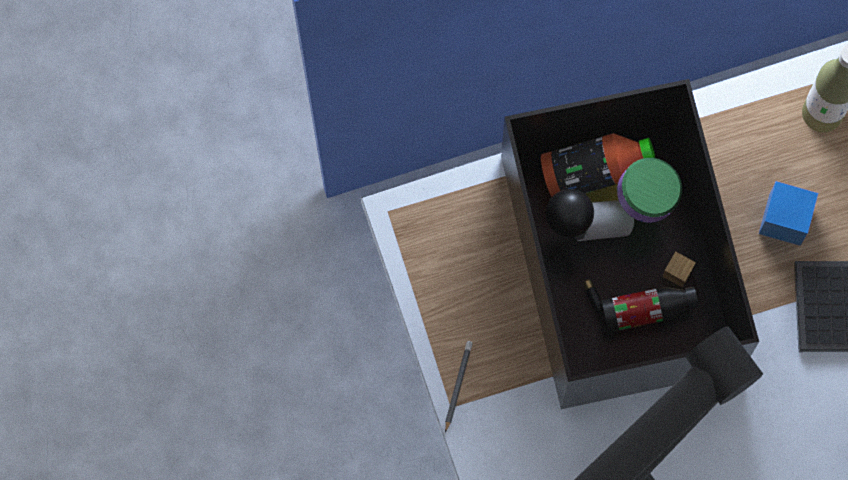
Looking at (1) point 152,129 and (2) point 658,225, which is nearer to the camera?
(2) point 658,225

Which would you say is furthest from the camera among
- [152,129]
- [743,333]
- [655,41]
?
[152,129]

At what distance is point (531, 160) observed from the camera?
3.054 m

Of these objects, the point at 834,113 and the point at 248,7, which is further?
the point at 248,7

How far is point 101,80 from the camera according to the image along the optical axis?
151.79 inches

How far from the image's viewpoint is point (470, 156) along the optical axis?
3808 millimetres

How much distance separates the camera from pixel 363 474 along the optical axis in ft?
11.954

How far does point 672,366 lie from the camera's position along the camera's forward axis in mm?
2835

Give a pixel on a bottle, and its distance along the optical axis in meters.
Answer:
[592,163], 2.937 meters

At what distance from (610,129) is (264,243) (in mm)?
934

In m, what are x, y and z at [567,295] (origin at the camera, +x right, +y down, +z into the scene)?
(0.203, 0.078, 2.996)

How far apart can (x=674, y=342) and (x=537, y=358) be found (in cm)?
19.4

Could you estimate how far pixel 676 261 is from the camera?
2976 millimetres

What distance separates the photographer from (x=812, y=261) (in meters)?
2.997

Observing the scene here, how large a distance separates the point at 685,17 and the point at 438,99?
433 millimetres

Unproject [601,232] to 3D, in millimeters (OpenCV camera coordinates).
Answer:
(247, -10, 2949)

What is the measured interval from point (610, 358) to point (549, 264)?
160 mm

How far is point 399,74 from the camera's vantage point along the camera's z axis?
333.1 cm

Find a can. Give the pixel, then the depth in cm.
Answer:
(649, 190), 290.4 cm
